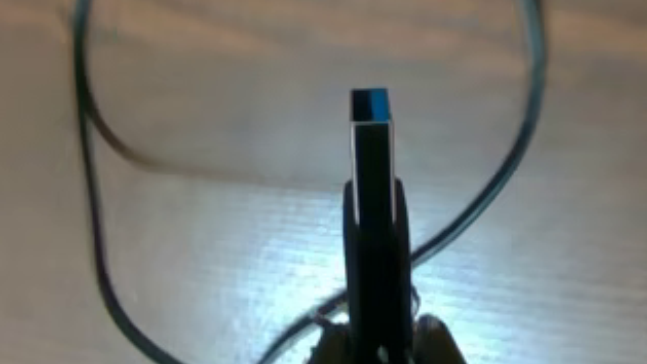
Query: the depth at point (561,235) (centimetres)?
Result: Estimated at 24.7 centimetres.
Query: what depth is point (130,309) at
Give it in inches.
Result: Approximately 12.1 inches.
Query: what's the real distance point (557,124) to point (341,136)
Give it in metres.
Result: Looks like 0.082 metres.
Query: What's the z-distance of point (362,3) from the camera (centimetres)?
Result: Its depth is about 24.8 centimetres.
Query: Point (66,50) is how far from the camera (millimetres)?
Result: 288 millimetres.
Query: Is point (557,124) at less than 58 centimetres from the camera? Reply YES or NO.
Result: YES
